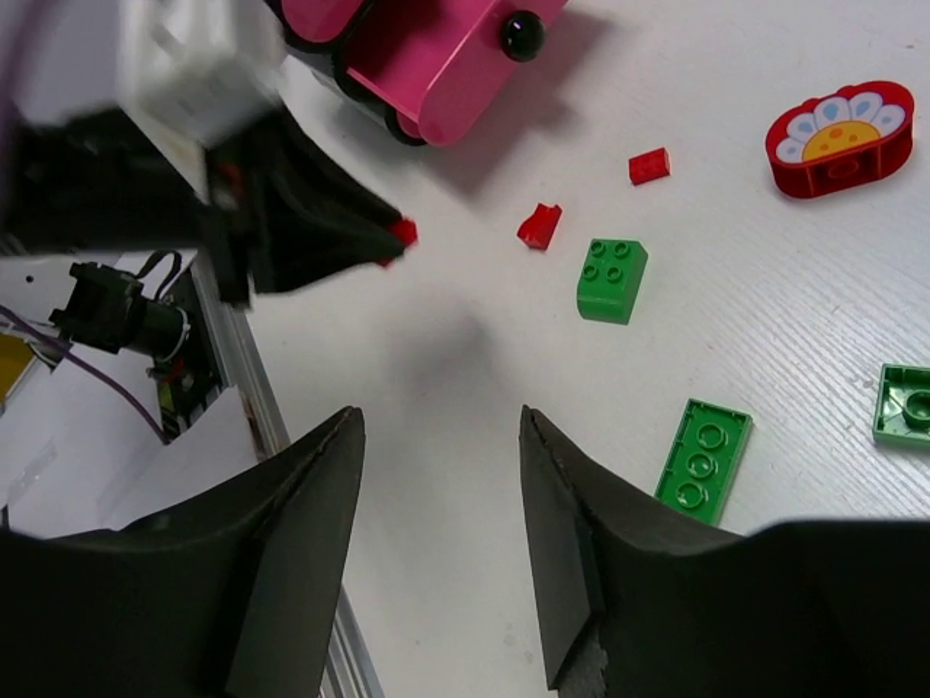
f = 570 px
Operator: Is the gripper to the left of the round black knob in the image? Return a boolean.
Robot: true
Operator: State the distance between the gripper fingertips and the round red lego.
Robot: 26.4cm
Operator: How far forward, along the gripper's axis, is the round black knob from the tips of the jaws?
Robot: 31.0cm
